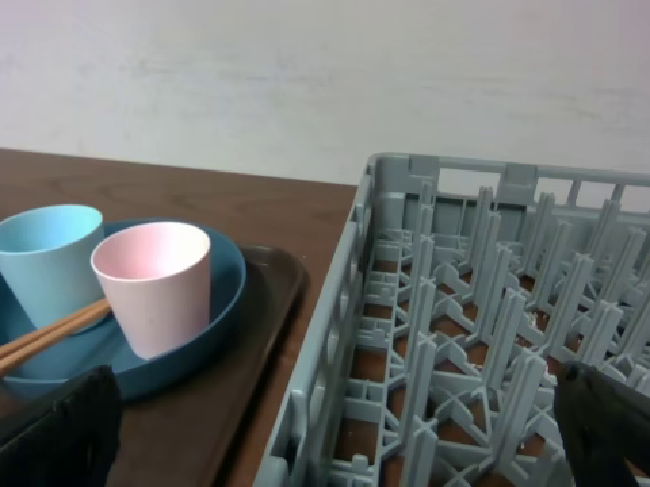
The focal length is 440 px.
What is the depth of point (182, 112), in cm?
63.4
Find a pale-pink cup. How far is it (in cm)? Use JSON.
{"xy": [152, 259], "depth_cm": 32.4}
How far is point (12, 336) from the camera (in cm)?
32.8
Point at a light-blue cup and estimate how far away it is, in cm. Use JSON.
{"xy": [16, 242], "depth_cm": 32.2}
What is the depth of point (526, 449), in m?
0.264
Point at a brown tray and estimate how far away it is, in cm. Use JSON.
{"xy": [179, 425], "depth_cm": 28.2}
